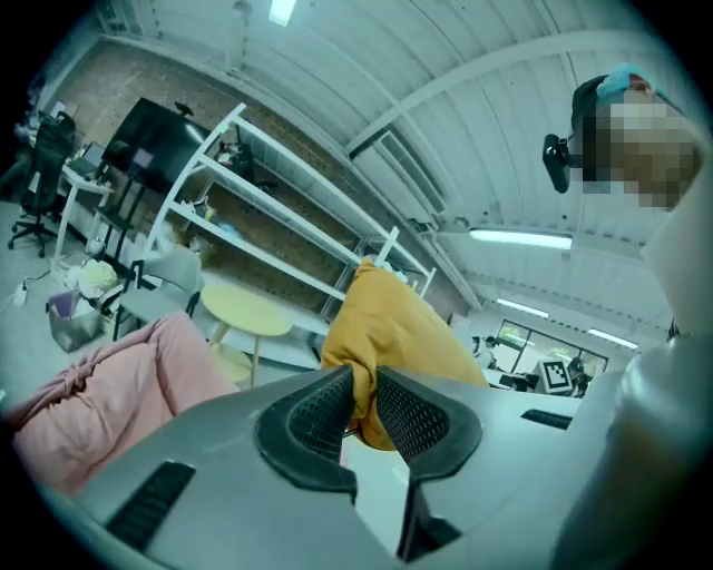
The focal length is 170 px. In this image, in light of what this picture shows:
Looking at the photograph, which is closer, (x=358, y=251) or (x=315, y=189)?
(x=315, y=189)

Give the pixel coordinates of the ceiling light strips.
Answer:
(521, 238)

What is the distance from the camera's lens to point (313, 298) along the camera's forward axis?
2.28 meters

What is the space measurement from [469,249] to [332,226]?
8.758ft

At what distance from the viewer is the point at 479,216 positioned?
2.08 m

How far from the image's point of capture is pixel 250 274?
5.861ft

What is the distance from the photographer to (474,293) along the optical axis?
455.7 cm

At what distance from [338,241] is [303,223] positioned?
90.8 cm

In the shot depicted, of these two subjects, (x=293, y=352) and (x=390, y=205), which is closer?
(x=293, y=352)

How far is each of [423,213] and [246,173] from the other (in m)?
2.22

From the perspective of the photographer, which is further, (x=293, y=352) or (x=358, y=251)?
(x=358, y=251)

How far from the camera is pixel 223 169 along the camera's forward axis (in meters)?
0.94

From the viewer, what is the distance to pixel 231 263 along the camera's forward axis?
5.398 feet

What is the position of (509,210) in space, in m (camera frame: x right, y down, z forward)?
(1.876, -0.932, 1.639)

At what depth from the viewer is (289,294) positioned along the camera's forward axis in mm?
2095

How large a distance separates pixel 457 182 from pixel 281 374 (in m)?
3.05

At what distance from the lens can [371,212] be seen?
96.77 inches

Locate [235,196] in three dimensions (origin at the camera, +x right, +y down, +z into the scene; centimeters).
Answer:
(-139.9, -97.9, 150.5)
